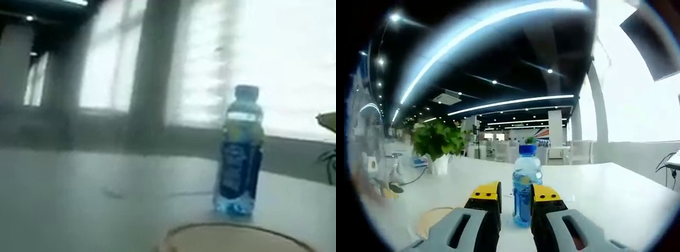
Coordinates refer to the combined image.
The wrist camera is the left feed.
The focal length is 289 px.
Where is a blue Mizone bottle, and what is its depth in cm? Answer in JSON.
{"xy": [238, 151], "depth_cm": 44.9}
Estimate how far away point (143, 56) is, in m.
2.766
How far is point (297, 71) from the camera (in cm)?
155.2
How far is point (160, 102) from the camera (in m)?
2.483
